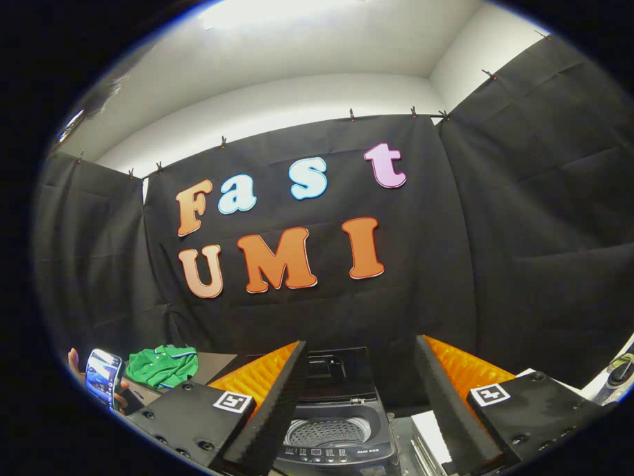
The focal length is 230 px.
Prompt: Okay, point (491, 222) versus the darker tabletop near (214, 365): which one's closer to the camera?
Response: The darker tabletop near (214, 365).

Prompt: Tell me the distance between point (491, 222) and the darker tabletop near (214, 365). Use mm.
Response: 1390 mm.

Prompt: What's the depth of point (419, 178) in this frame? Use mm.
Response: 1124 mm.

